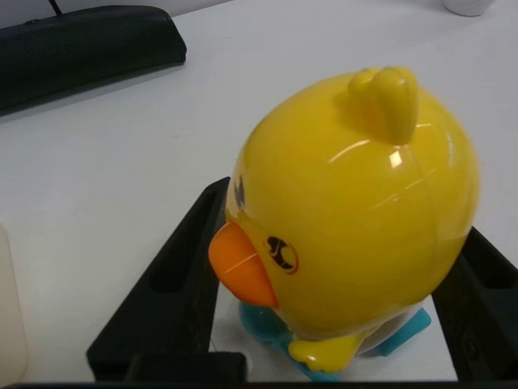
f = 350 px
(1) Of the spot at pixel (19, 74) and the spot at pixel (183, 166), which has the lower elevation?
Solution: the spot at pixel (183, 166)
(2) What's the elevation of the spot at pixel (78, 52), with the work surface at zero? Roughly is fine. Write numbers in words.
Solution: three centimetres
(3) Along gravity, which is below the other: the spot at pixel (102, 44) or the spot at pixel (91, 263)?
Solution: the spot at pixel (91, 263)
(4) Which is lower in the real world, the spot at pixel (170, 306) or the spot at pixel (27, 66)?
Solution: the spot at pixel (27, 66)
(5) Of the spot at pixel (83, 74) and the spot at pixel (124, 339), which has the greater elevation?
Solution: the spot at pixel (124, 339)
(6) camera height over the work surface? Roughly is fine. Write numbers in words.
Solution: sixteen centimetres
